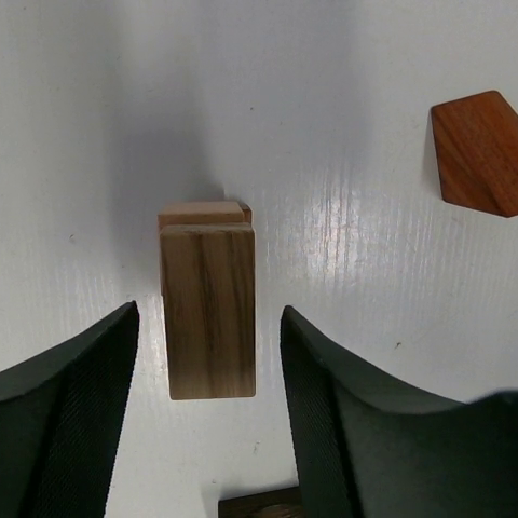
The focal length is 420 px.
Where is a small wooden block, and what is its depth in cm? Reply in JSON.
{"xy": [207, 259], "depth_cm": 12.9}
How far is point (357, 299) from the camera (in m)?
0.20
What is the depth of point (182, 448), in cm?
22.0
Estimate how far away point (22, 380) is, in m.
0.08
